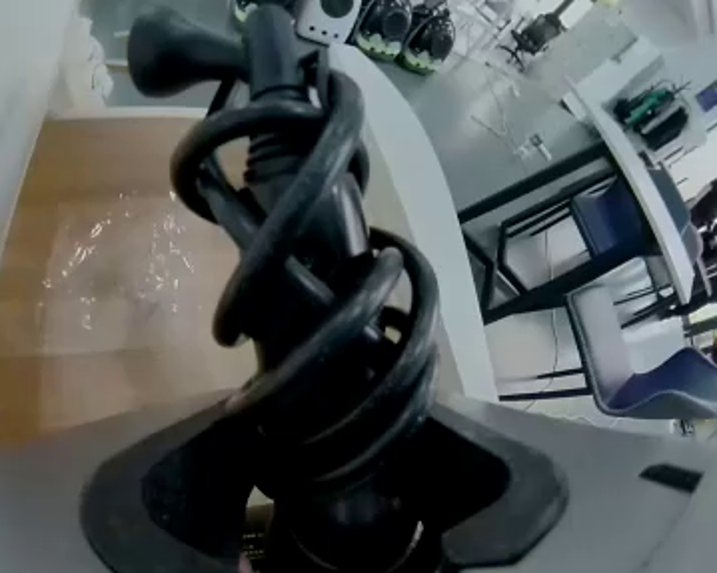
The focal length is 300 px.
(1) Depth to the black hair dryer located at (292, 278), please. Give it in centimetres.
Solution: ~8.1 centimetres.
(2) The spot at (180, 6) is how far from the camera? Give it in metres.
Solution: ~1.026 metres.
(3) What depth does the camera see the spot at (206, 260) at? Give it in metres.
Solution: ~0.198 metres.
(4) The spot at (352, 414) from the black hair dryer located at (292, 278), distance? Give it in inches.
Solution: ~1.7 inches.
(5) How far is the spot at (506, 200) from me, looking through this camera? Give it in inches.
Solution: ~42.4 inches.
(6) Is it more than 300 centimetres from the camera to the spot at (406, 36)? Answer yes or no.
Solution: No.
